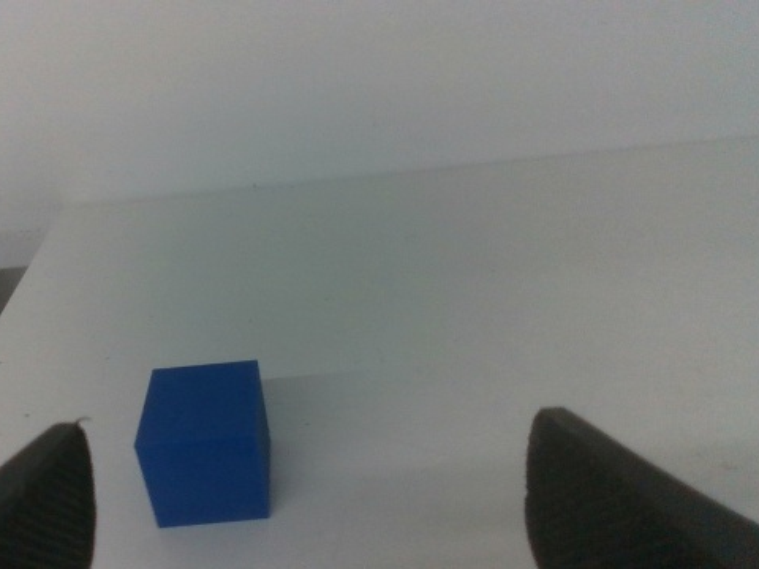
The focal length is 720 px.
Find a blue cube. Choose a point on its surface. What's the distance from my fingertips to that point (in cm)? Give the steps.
Where the fingertips would meet: at (309, 471), depth: about 11.9 cm
Blue cube: at (204, 440), depth: about 28.7 cm
Ahead = object depth - fingertip depth = 28.7 - 11.9 = 16.8 cm
Right of the fingertips: about -3.6 cm
Down from the fingertips: about 3.1 cm
Straight-line distance = sqrt(ahead^2 + right^2 + down^2) = sqrt(16.8^2 + (-3.6)^2 + 3.1^2) = 17.5 cm
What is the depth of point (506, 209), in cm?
54.3
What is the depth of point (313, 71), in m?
0.572
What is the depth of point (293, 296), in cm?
47.0
